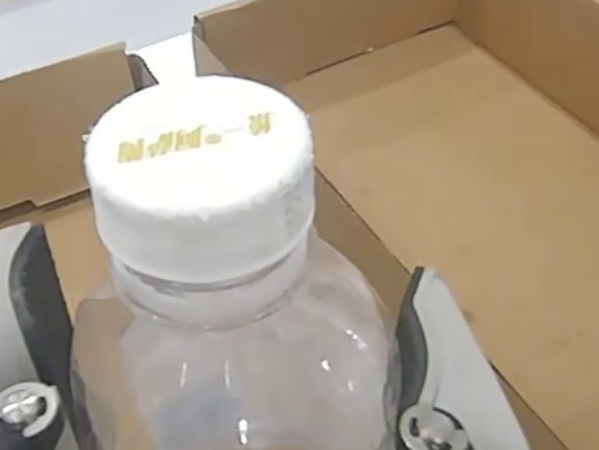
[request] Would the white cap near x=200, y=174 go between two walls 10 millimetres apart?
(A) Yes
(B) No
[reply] (B)
